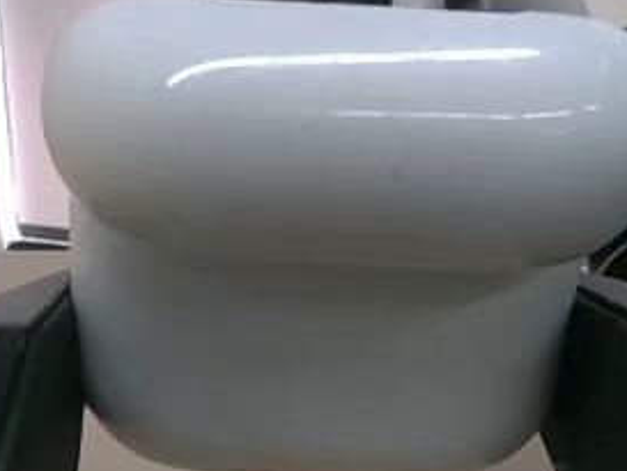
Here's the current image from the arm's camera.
How far away from the viewer does the spot at (444, 414) sit?
[A] 8.8 cm
[B] 26.6 cm
[C] 15.3 cm
A
Please tell me the depth of the spot at (168, 304) as seen from the camera.
[A] 39.9 cm
[B] 23.8 cm
[C] 14.3 cm
[D] 8.5 cm
D
Estimate how far the spot at (391, 274) lies from the spot at (398, 88) in the physical scene. [cm]
1.9 cm.
